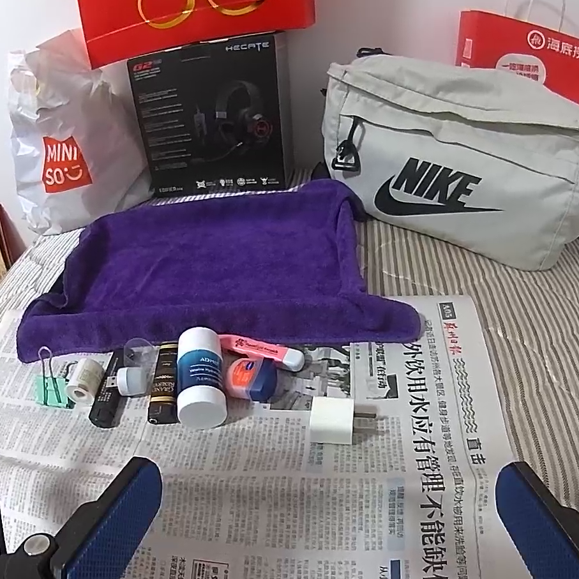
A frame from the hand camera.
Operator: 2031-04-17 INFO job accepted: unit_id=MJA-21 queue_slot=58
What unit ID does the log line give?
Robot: The unit ID is MJA-21.
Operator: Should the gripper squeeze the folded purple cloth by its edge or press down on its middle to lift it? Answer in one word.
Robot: Edge
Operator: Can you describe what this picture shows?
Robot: A row of small items and a purple towel lie on newspaper over a striped cover, with bags and a headset box behind them and two blue gripper fingers in front.
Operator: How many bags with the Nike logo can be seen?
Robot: Just one
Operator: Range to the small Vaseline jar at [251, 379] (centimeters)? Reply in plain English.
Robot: Looking through the camera, the small Vaseline jar at [251, 379] is about 28.4 cm away.
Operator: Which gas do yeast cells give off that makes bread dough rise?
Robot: Carbon dioxide
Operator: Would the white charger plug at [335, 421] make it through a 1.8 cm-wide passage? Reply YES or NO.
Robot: NO
